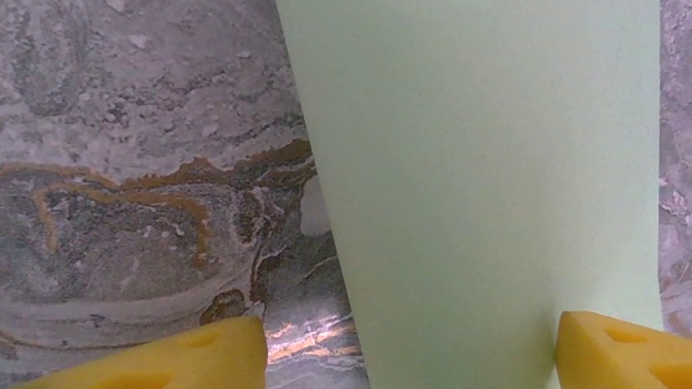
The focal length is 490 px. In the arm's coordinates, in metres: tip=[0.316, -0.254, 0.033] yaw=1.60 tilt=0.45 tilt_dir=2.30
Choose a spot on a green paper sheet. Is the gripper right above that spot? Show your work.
Green paper sheet: at (468, 3)
Spot straight below the gripper: (391, 315)
Gap right in the image ≈ 0.013 m
Gap up in the image ≈ 0.063 m
Image right, in the arm's axes = (cos(yaw), sin(yaw)) = (cos(1.60), sin(1.60)) = (-0.029, 1.000)
Image up, in the arm's axes = (-sin(yaw), cos(yaw)) = (-1.000, -0.029)
Move = gap right · image right + gap up · image up = 0.013 · (-0.029, 1.000) + 0.063 · (-1.000, -0.029) = (-0.063, 0.011) m
Target = tip + move = (0.316, -0.254) + (-0.063, 0.011) = (0.253, -0.243) m
Length of the move = √((-0.063)² + 0.011²) = 0.064 m
Lined up (within 0.02 m)? 0.064 ≥ 0.02, so no
